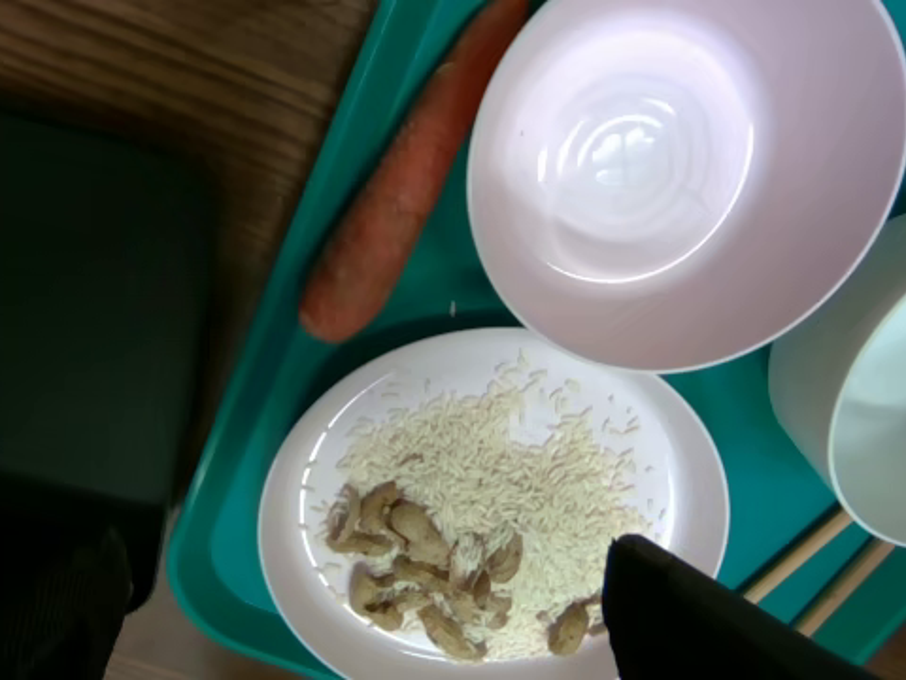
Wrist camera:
gripper-frame offset to the white bowl at 691,138 (metres)? Tell me briefly.
Approximately 0.111 m right, 0.043 m up and 0.146 m forward.
Teleop check — nudging the hand 0.29 m forward, would it still be short of the orange carrot at 355,274?
No
Fingertips to the teal tray at 784,499: how far (metres)? Tell me briefly.
0.243 m, roughly.
